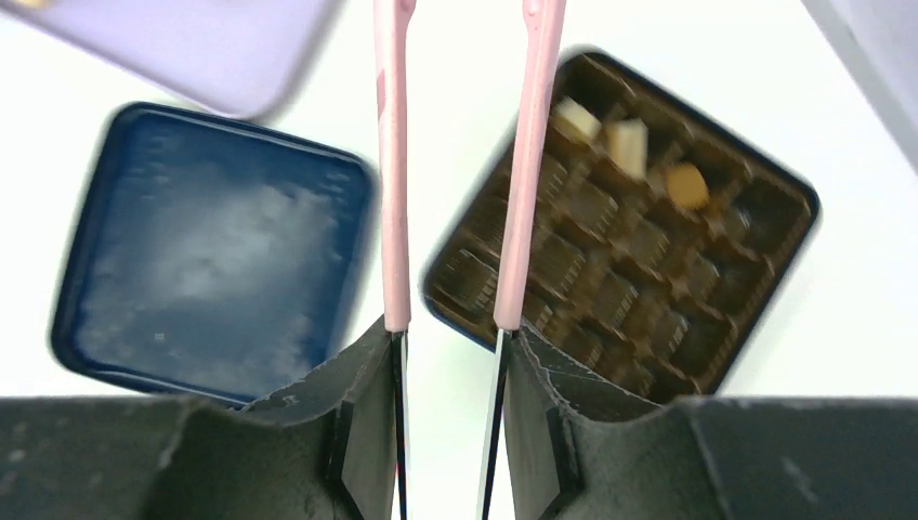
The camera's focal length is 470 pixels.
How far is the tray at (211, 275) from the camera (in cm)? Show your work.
True size ≈ 19.3 cm
Edge pixels: (77, 228), (353, 297)
Size in pixels = √((353 - 77)² + (297 - 228)²) = 284 px
Depth = focal length · true size / size in pixels = 470 · 19.3 / 284 = 31.9 cm
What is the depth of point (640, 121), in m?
0.294
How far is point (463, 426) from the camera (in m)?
0.321
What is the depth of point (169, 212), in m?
0.317
